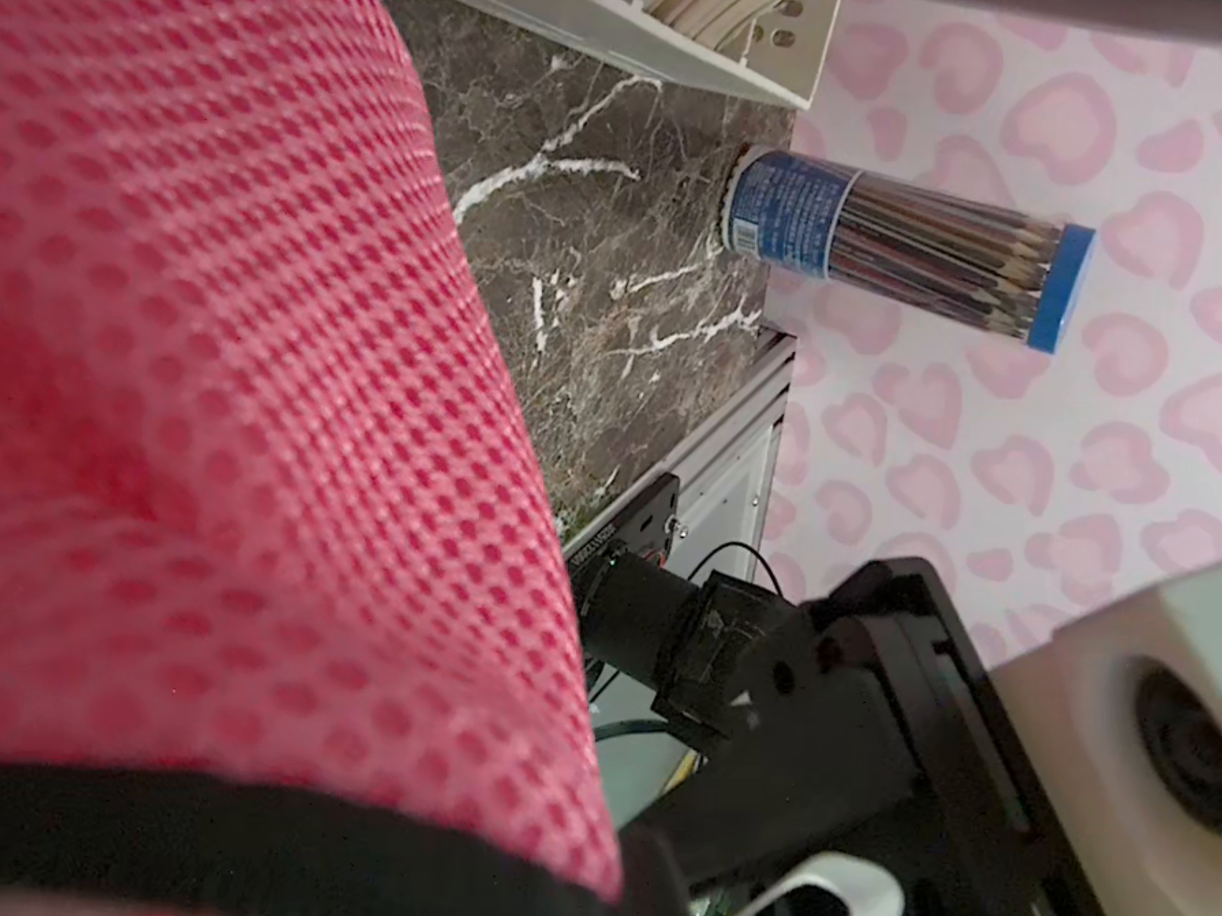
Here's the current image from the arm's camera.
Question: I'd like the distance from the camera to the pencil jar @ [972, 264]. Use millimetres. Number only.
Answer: 505

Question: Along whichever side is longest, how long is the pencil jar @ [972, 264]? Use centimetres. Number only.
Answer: 20.1

